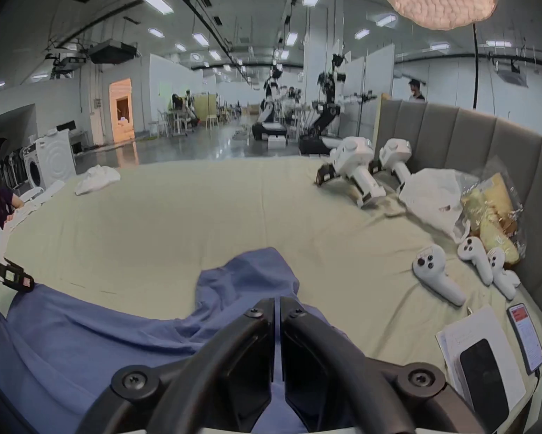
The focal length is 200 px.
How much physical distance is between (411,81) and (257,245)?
4.474 metres

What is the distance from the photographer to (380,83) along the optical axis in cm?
202.2

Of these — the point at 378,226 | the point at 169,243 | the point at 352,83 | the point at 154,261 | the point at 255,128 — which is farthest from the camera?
the point at 255,128

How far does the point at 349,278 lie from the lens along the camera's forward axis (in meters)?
0.304

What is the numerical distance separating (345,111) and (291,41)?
4.108m

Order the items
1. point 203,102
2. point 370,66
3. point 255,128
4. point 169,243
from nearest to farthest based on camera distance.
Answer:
1. point 169,243
2. point 370,66
3. point 255,128
4. point 203,102

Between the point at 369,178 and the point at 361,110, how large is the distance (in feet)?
10.067

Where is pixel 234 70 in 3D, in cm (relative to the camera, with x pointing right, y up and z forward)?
(-136.5, 515.5, 575.3)

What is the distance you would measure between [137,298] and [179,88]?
7.916 meters

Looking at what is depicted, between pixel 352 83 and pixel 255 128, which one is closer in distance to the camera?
pixel 352 83

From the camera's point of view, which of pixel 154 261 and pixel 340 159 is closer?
pixel 154 261

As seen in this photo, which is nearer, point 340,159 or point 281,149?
point 340,159

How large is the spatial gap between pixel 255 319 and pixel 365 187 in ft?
1.737

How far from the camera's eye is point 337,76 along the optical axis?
1878 mm

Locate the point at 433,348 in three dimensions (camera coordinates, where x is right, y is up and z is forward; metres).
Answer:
(0.221, -0.186, 0.173)

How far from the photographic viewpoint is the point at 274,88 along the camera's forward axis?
10.980 feet

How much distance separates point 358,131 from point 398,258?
3348 millimetres

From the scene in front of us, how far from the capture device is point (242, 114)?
19.916 ft

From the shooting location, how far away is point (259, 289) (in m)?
0.279

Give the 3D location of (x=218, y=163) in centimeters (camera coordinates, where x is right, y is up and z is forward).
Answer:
(-24.1, 23.7, 85.8)

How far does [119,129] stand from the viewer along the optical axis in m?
5.241

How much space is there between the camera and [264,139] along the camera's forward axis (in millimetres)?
3772

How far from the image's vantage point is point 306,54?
430.9cm
